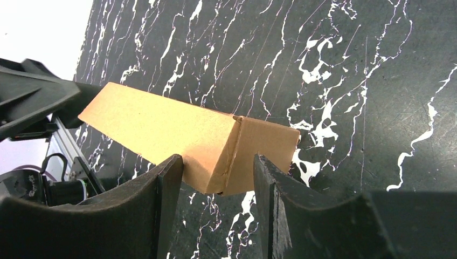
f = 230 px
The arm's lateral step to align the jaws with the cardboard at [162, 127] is 4.1 cm to the left.
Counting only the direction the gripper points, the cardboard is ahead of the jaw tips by 3.2 cm.
